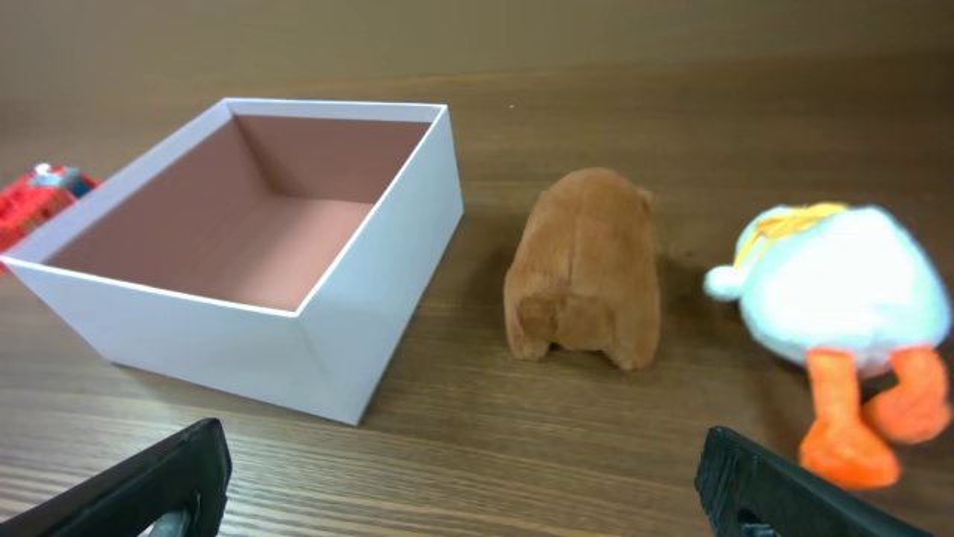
From the fingertips, the distance to the duck comes to 0.20 metres.
The approach-axis offset between the TCP and the brown plush is 0.13 metres.
For alignment with the brown plush, the direction of travel is right.
